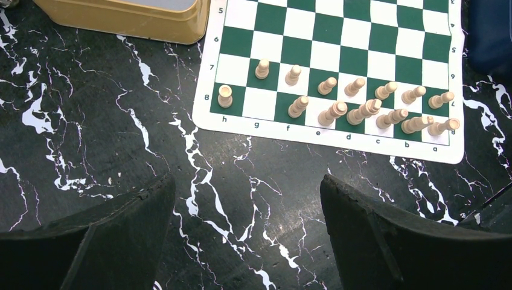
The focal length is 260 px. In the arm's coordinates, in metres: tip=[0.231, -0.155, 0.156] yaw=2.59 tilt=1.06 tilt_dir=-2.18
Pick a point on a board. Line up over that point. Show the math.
Board: at (384, 41)
Spot straight below the gripper: (234, 186)
Gap right in the picture ≈ 0.190 m
Gap up in the picture ≈ 0.185 m
Picture right, in the arm's axes = (cos(yaw), sin(yaw)) = (cos(2.59), sin(2.59)) = (-0.852, 0.524)
Picture up, in the arm's axes = (-sin(yaw), cos(yaw)) = (-0.524, -0.852)
Move = gap right × picture right + gap up × picture up = 0.190 × (-0.852, 0.524) + 0.185 × (-0.524, -0.852) = (-0.259, -0.058) m
Target = tip + move = (0.231, -0.155) + (-0.259, -0.058) = (-0.028, -0.213) m
Length of the move = √((-0.259)² + (-0.058)²) = 0.265 m
Lined up before moving (within 0.02 m)? 0.265 ≥ 0.02, so no
